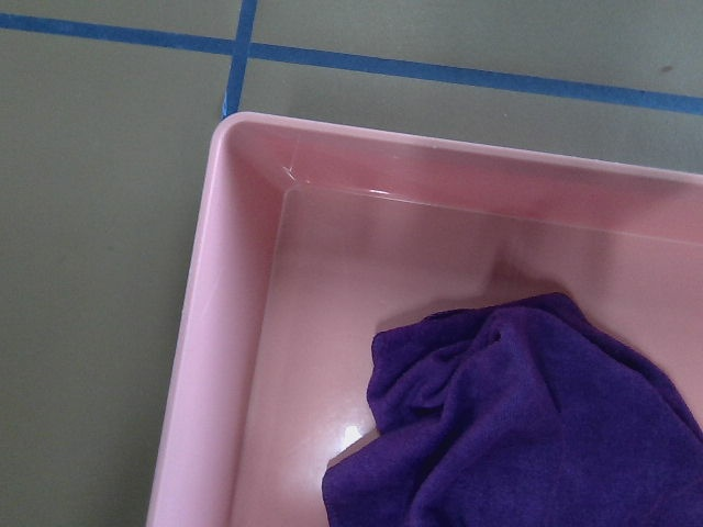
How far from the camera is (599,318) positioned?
29.6cm

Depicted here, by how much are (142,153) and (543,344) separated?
0.888ft

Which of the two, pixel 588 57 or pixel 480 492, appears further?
pixel 588 57

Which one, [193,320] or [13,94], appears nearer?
[193,320]

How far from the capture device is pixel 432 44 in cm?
31.5

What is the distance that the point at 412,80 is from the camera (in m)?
0.315

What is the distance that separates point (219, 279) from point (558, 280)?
0.193m

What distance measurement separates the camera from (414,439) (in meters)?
0.275

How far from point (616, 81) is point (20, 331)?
40.6 centimetres

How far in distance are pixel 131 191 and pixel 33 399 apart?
149 mm

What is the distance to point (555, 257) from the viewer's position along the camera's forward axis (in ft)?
0.982

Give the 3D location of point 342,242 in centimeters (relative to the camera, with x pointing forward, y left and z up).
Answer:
(31.0, 0.7, 1.2)

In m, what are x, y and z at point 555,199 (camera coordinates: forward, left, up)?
(0.254, -0.101, 0.031)

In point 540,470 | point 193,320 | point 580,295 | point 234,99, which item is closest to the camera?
point 193,320

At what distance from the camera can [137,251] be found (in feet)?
1.069

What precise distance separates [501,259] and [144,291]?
22.3 centimetres

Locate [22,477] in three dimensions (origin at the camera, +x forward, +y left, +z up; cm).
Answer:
(32.7, 21.4, -14.0)

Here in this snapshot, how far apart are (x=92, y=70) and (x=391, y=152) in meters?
0.232

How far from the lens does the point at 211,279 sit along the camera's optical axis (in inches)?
9.02

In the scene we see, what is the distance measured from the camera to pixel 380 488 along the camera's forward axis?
28.9cm

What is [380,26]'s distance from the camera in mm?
318

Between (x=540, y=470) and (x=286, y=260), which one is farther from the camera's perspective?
(x=286, y=260)

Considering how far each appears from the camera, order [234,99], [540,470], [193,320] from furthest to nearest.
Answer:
[234,99] > [540,470] > [193,320]
